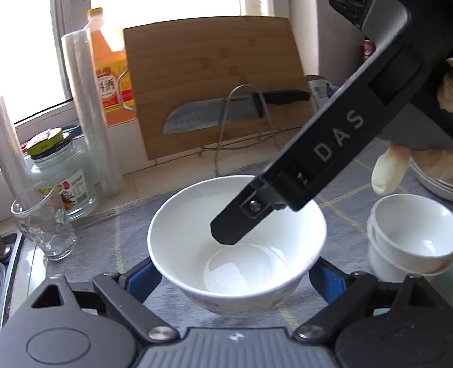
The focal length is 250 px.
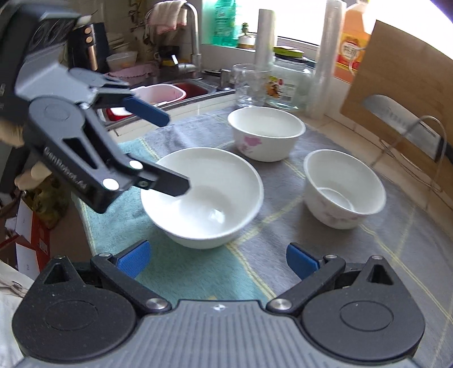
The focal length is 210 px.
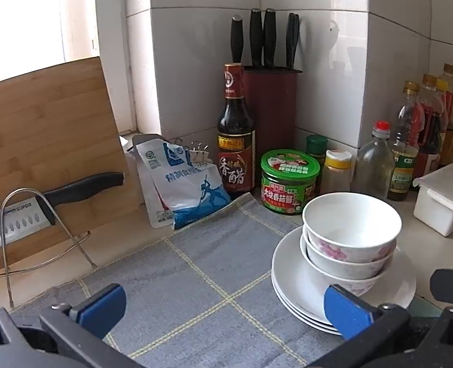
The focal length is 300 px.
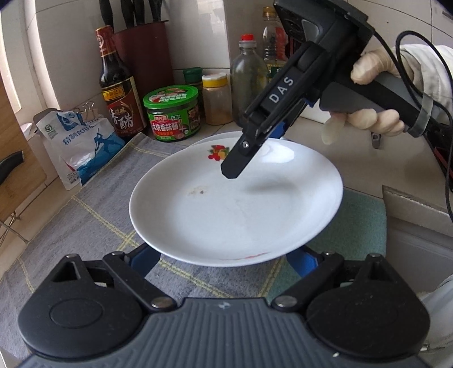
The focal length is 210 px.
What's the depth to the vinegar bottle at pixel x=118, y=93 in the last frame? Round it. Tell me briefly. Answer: About 32 centimeters.
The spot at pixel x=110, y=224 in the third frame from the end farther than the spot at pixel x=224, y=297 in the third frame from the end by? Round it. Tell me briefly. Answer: 5 centimeters farther.
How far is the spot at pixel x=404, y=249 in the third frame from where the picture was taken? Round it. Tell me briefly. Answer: About 42 centimeters from the camera.
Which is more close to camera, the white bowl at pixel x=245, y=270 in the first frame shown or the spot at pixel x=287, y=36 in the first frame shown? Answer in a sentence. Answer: I'd say the white bowl at pixel x=245, y=270 in the first frame shown.
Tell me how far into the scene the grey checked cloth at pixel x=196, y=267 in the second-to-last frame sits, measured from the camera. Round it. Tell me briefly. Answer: Around 41 centimeters.
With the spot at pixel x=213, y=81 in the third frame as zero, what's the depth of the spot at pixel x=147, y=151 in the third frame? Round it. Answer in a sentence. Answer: I'd say -9 centimeters.
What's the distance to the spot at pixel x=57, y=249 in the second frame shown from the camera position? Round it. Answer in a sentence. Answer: That's 102 centimeters.
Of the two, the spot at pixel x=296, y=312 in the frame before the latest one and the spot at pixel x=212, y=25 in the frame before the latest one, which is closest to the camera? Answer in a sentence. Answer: The spot at pixel x=296, y=312 in the frame before the latest one is in front.
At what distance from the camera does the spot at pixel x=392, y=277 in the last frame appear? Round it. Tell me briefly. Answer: 6 centimeters, roughly.
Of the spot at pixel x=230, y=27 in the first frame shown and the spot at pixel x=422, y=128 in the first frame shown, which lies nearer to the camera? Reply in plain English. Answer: The spot at pixel x=422, y=128 in the first frame shown, it seems.
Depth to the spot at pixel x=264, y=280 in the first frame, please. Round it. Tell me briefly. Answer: Close to 16 centimeters.
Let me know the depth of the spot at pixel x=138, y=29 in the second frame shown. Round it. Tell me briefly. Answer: Maybe 91 centimeters.
